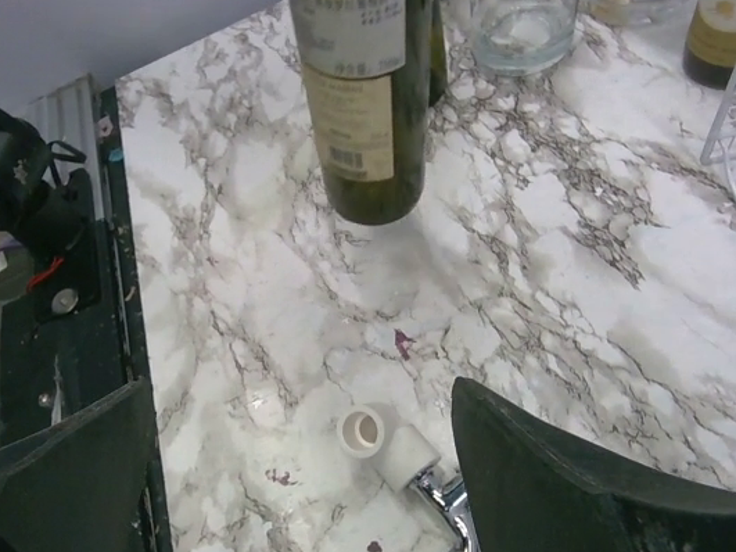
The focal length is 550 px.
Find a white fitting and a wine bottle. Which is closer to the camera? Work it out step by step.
White fitting: at (370, 432), depth ≈ 34.5 cm
Wine bottle: at (362, 33), depth ≈ 26.4 cm
Comparison: 26.4 < 34.5
Closer: wine bottle
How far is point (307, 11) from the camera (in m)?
0.27
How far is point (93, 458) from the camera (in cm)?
10.9
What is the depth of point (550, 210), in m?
0.43
